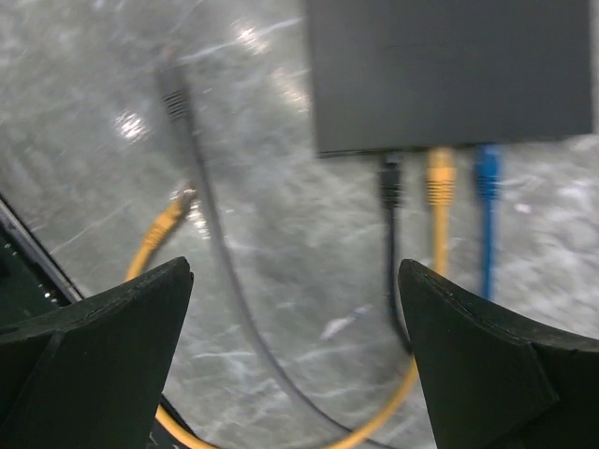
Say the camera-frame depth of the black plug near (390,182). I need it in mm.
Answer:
212 mm
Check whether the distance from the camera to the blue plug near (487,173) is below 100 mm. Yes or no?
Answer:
no
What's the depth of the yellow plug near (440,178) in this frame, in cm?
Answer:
21.3 cm
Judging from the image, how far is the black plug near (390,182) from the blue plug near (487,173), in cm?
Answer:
5.7 cm
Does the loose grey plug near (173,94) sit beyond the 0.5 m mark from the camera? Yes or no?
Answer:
no
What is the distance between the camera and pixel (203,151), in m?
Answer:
0.223 m
